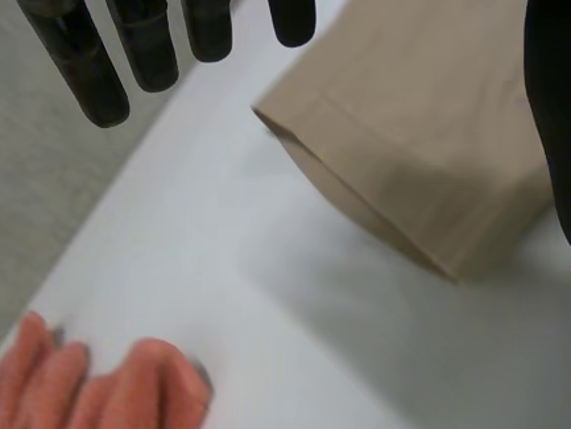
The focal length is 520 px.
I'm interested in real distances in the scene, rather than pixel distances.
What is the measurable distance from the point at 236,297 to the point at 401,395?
5.49 inches

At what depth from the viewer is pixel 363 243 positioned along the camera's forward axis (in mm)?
259

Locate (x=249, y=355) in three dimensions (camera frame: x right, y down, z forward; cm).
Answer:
(-1.9, 7.6, 27.5)

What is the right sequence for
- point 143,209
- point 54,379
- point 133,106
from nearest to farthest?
point 54,379 < point 143,209 < point 133,106

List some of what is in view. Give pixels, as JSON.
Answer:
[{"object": "leg hem", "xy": [408, 135]}]

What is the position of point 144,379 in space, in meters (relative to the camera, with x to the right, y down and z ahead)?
(-0.073, 0.086, 0.268)

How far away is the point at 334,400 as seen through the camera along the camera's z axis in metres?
0.218

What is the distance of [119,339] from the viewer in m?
0.399

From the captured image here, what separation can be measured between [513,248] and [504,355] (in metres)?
0.044

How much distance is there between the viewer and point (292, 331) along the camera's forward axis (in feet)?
0.857

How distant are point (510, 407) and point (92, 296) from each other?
0.416m

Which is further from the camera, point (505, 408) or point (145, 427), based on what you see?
point (145, 427)

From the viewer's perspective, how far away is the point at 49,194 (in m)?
0.633

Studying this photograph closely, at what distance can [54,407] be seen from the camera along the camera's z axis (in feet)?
1.157

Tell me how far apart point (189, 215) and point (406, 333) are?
25.6cm

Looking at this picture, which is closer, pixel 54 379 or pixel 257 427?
pixel 257 427

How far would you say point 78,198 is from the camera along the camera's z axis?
0.649 meters

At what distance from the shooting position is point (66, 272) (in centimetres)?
59.8
